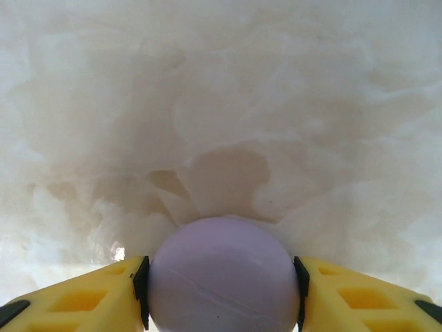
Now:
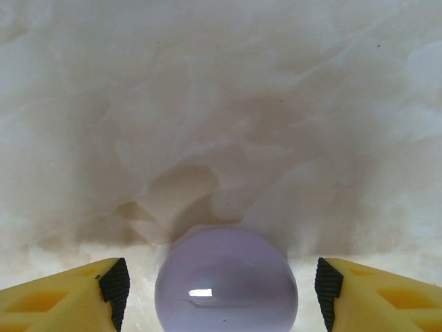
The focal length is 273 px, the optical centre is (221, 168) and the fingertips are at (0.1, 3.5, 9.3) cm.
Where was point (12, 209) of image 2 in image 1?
[29, 140]
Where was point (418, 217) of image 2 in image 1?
out of view
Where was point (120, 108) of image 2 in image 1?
[194, 68]
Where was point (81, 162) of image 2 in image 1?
[130, 112]
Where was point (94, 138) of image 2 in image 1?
[154, 91]
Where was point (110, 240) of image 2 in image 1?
[132, 205]
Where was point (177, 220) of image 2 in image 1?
[212, 204]
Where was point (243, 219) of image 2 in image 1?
[280, 221]
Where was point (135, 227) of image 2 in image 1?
[164, 199]
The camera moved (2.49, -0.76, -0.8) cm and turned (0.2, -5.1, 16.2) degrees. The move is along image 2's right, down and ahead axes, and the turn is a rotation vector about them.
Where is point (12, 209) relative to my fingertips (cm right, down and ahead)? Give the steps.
In image 1: (29, 140)
Lens distortion: small
Without the rotation = (29, 140) rotated by (-0.2, 5.1, -16.2) degrees = (63, 191)
Shift in x = 63 - 12 = 51 px
Pixels from centre = 63 - 221 = -158 px
Depth = (focal length * move right - pixels from centre * move ahead) / shift = (273 * 2.49 - (-158) * (-0.8)) / 51 = (679.77 - 126.4) / 51 = 553.37 / 51 = 10.9 cm
Right of the camera ~ -8.5 cm
Down from the camera ~ 1.7 cm
From the fingertips = (right, down, depth) - fingertips = (-8.5, 1.7, 10.9) - (0.1, 3.5, 9.3) = (-8.6, -1.8, 1.6) cm
Would the fingertips close on that exact spot? no
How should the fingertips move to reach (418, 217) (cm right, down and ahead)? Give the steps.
In image 1: out of view, so can't triangulate
Estimated depth ~ 9.7 cm
Right of the camera = (x - centre x) * depth / focal length = (418 - 221) * 9.7 / 273 = 7.0 cm
Down from the camera = (y - centre y) * depth / focal length = (217 - 168) * 9.7 / 273 = 1.7 cm
From the fingertips = (right, down, depth) - fingertips = (7.0, 1.7, 9.7) - (0.1, 3.5, 9.3) = (6.9, -1.8, 0.4) cm
Would the fingertips close on that exact spot? no
